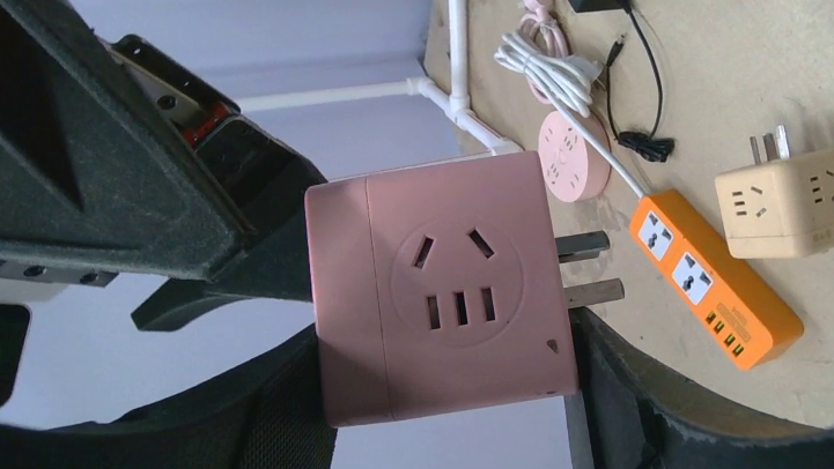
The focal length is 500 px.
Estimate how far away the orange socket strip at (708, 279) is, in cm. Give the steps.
Real span ≈ 15.9 cm
Edge pixels: (638, 206), (779, 353)
Span in pixels = √((779 - 638)² + (353 - 206)²) = 204 px
Depth = focal length × real span / span in pixels = 500 × 15.9 / 204 = 39.0 cm
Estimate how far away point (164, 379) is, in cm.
67.8
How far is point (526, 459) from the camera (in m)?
0.74
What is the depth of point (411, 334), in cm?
11.1
